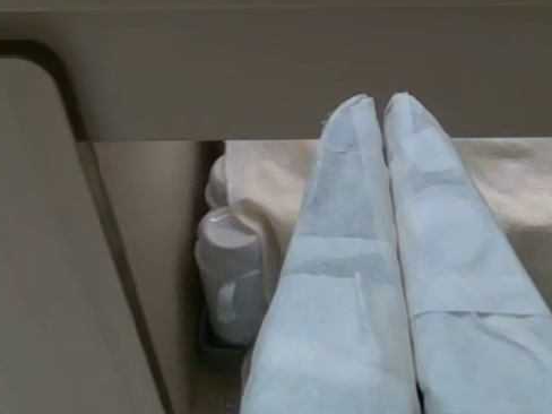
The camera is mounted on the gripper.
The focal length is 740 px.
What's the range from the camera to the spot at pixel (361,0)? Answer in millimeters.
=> ~339 millimeters
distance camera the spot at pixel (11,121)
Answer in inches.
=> ~15.5 inches
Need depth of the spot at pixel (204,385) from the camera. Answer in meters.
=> ~0.750 meters
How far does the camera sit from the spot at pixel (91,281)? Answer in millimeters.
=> ~498 millimeters
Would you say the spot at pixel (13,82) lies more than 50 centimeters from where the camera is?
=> nope
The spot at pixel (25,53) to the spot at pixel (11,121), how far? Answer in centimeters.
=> ~4.5 centimeters
